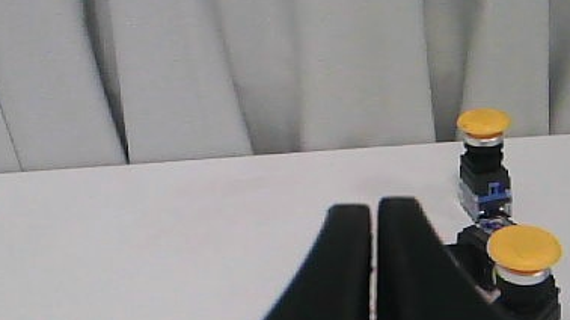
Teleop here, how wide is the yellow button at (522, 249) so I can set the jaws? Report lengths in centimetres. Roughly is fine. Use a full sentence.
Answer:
The width across the yellow button at (522, 249) works out to 4 cm.
